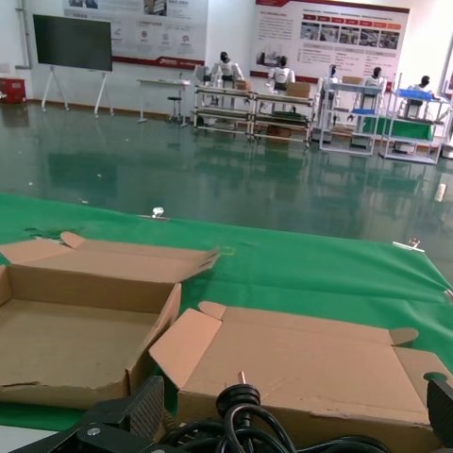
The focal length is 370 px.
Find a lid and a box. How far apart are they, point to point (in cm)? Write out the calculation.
Lid: pixel (119, 260), depth ≈ 62.9 cm
Box: pixel (67, 320), depth ≈ 48.2 cm
Difference in the image plane ≈ 6.8 cm
Depth difference = 62.9 - 48.2 = 14.7 cm
Distance = √(difference in the image plane² + depth difference²) = √(6.8² + 14.7²) = 16.2 cm
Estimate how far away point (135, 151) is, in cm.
497.1
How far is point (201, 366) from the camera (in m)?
0.38
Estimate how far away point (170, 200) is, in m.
3.47
